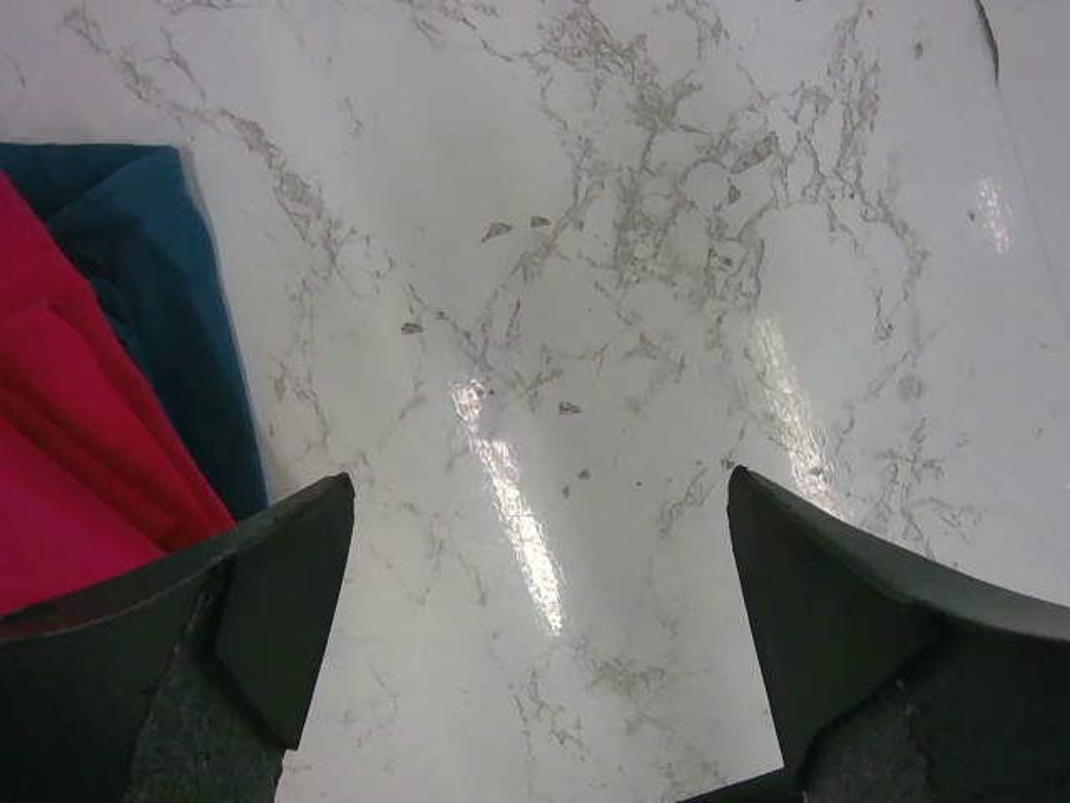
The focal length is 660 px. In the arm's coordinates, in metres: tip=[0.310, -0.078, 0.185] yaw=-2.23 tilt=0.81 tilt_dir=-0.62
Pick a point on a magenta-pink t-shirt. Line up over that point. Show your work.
Magenta-pink t-shirt: at (67, 437)
Where the gripper would land: (556, 418)
Error right in the picture ~ -0.182 m
Error up in the picture ~ 0.000 m
Picture right, in the arm's axes = (cos(yaw), sin(yaw)) = (cos(-2.23), sin(-2.23)) = (-0.612, -0.790)
Picture up, in the arm's axes = (-sin(yaw), cos(yaw)) = (0.790, -0.612)
Move = error right * picture right + error up * picture up = -0.182 * (-0.612, -0.790) + 0.000 * (0.790, -0.612) = (0.111, 0.144) m
New position = tip + move = (0.310, -0.078) + (0.111, 0.144) = (0.421, 0.066) m
Distance to move = sqrt(0.111**2 + 0.144**2) = 0.182 m
Already lined up (within 0.02 m)? 0.182 >= 0.02, so no
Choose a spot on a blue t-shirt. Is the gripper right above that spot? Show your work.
Blue t-shirt: at (169, 320)
Where the gripper would land: (556, 418)
Error right in the picture ~ -0.183 m
Error up in the picture ~ 0.048 m
Picture right, in the arm's axes = (cos(yaw), sin(yaw)) = (cos(-2.23), sin(-2.23)) = (-0.612, -0.790)
Picture up, in the arm's axes = (-sin(yaw), cos(yaw)) = (0.790, -0.612)
Move = error right * picture right + error up * picture up = -0.183 * (-0.612, -0.790) + 0.048 * (0.790, -0.612) = (0.150, 0.115) m
New position = tip + move = (0.310, -0.078) + (0.150, 0.115) = (0.460, 0.037) m
Distance to move = sqrt(0.150**2 + 0.115**2) = 0.189 m
Lined up (within 0.02 m)? 0.189 >= 0.02, so no
